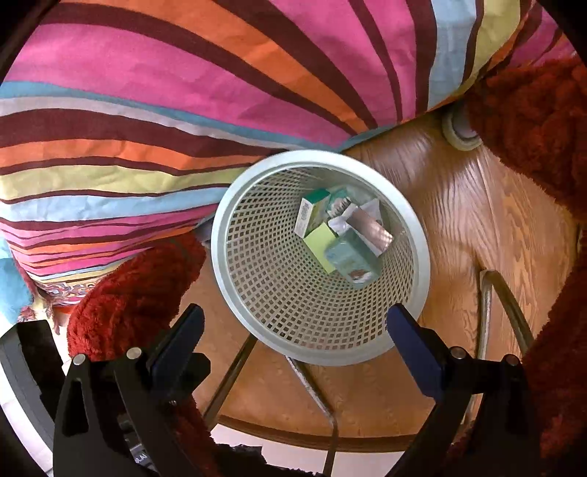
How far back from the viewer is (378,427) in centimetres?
56.4

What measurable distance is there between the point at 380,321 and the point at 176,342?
0.784 ft

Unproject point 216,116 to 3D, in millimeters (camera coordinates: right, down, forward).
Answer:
(-44, -69, 104)

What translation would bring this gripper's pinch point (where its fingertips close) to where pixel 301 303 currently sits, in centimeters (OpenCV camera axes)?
(0.6, 5.9, 21.7)

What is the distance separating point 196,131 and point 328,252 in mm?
266

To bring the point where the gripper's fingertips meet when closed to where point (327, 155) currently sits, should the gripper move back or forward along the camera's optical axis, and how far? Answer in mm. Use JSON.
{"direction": "forward", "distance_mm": 54}

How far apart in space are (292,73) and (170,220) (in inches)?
9.13

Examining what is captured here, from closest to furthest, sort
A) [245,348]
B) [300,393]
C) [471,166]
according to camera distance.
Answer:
[471,166] < [245,348] < [300,393]

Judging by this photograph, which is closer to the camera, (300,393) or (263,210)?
(263,210)

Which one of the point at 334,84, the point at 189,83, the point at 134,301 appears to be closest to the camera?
the point at 189,83

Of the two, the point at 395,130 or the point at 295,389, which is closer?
the point at 395,130

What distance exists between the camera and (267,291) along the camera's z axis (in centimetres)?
33.2

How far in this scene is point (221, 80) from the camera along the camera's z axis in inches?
3.19

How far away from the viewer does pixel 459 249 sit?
1.143 ft

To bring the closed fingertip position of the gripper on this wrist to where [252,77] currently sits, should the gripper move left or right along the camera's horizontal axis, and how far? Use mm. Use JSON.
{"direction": "left", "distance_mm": 23}

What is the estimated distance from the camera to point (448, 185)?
328mm

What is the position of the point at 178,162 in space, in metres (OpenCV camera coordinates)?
(-0.083, -0.057, 0.136)

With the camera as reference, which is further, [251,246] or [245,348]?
[245,348]

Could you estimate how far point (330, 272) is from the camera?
41.2 cm

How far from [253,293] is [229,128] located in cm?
24.0

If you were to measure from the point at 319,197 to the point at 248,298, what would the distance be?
0.643 ft

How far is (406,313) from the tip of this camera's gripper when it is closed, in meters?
0.062

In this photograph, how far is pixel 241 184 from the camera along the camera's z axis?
0.227 metres

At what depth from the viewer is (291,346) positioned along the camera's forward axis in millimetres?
278

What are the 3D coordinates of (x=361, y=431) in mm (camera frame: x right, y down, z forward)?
(245, 713, 602)

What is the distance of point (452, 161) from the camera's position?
1.025ft

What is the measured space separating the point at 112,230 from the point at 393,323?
0.269 meters
